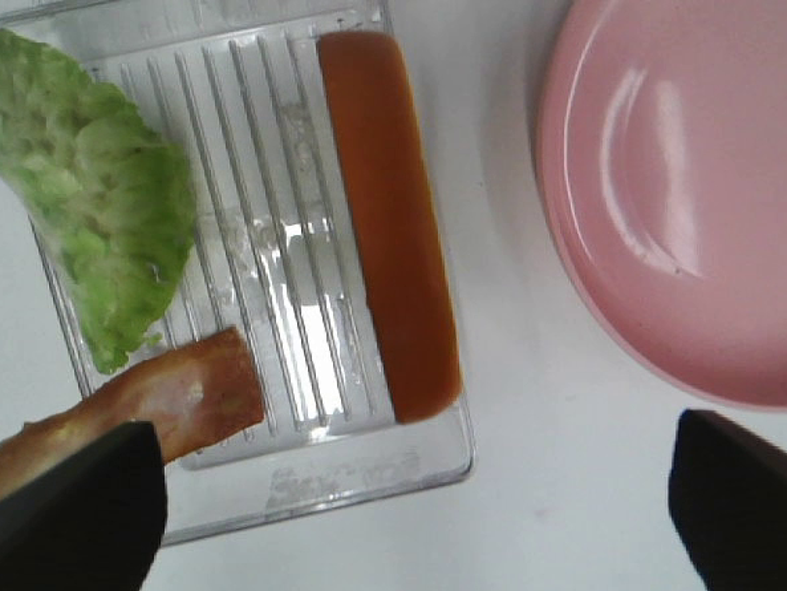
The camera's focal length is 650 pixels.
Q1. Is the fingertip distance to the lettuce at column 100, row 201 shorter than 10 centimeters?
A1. no

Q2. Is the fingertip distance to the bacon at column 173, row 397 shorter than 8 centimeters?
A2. no

